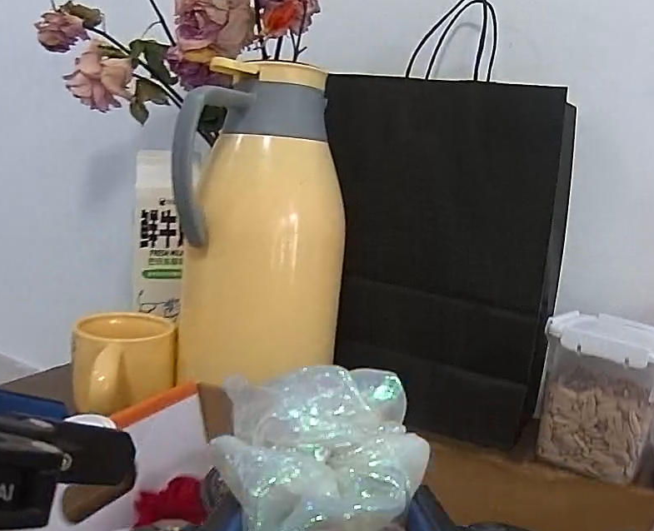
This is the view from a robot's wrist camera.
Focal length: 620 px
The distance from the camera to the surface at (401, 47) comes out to 67.8 cm.
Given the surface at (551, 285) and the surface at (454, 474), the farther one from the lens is the surface at (551, 285).
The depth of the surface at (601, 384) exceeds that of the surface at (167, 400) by 8.4 cm.
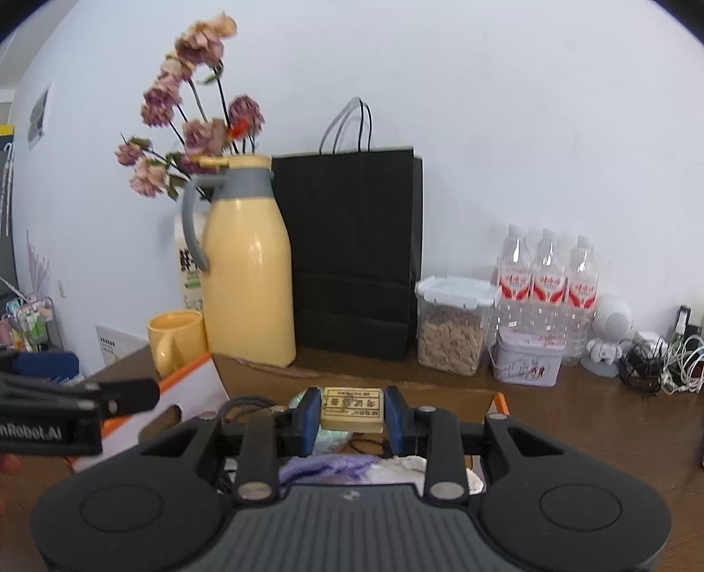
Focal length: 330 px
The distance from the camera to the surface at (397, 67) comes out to 47.3 cm.
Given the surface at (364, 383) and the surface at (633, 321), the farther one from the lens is the surface at (633, 321).
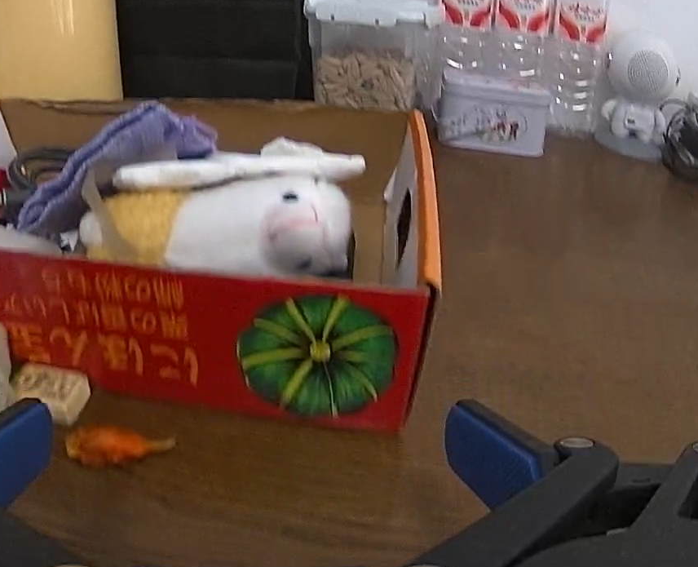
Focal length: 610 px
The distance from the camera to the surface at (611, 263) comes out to 38.7 cm.
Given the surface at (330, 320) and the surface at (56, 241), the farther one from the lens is the surface at (56, 241).
